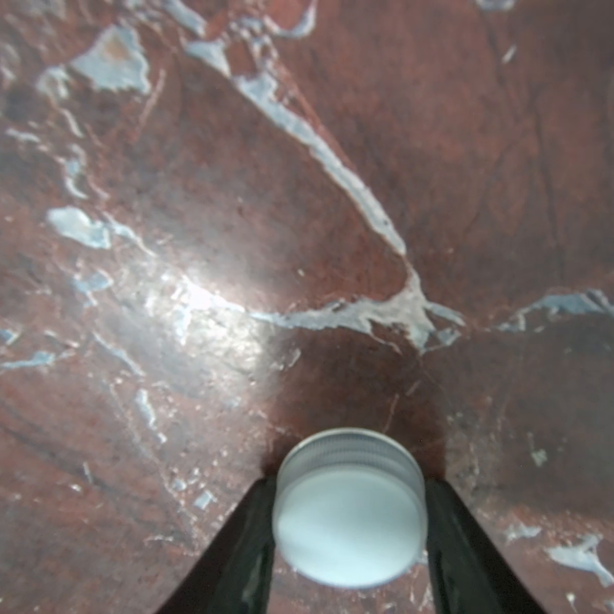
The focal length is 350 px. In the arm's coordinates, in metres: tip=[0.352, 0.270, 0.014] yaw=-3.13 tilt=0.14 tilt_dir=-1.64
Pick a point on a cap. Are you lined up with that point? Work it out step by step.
Cap: pixel (350, 524)
Going straight down, the gripper lands at: (349, 499)
Offset right in the image: about 0.000 m
Offset up in the image: about 0.004 m
Image right, in the arm's axes = (cos(yaw), sin(yaw)) = (cos(-3.13), sin(-3.13)) = (-1.000, -0.012)
Image up, in the arm's axes = (-sin(yaw), cos(yaw)) = (0.012, -1.000)
Move = offset right * image right + offset up * image up = 0.000 * (-1.000, -0.012) + 0.004 * (0.012, -1.000) = (0.000, -0.004) m
New position = tip + move = (0.352, 0.270) + (0.000, -0.004) = (0.352, 0.266) m
Distance to move = sqrt(0.000^2 + (-0.004)^2) = 0.004 m
Lined up (within 0.02 m)? 0.004 < 0.02, so yes
